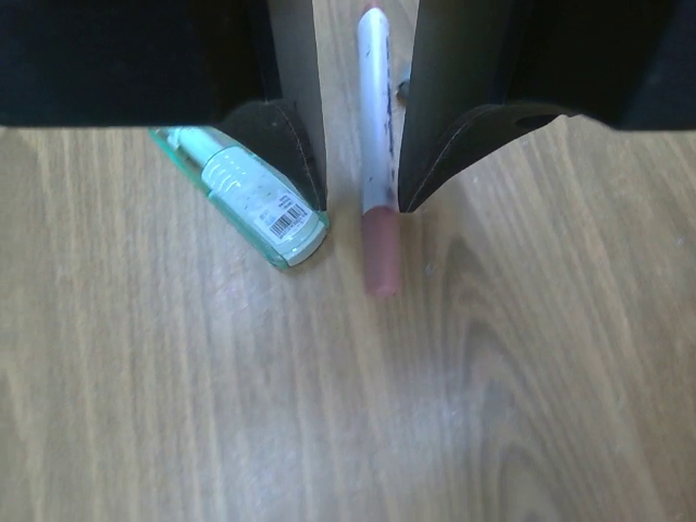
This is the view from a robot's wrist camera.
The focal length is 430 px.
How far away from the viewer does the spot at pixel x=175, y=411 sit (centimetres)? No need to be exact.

14

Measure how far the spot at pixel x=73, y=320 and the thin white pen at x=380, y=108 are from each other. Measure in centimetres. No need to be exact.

14

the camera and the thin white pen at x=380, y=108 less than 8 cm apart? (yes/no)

No.

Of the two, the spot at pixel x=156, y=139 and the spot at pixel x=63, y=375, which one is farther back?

spot at pixel x=156, y=139

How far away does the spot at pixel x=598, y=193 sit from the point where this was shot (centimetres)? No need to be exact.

16

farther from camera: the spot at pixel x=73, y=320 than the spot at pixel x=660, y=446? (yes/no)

Yes.

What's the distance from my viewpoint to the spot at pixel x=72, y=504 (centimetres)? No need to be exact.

14

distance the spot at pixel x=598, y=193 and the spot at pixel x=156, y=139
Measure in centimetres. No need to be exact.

17

